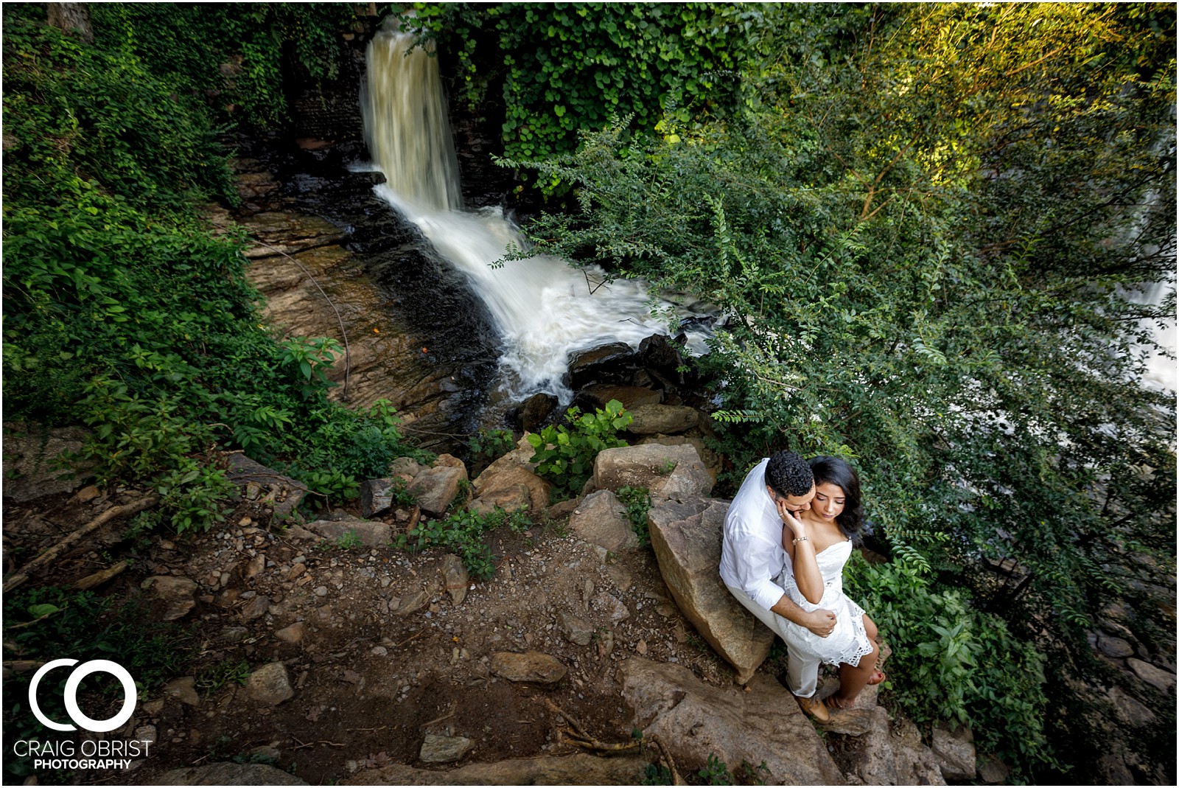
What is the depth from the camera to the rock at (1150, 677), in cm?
416.8
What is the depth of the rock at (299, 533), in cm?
366.8
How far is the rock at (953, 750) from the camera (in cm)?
303.0
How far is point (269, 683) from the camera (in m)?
2.711
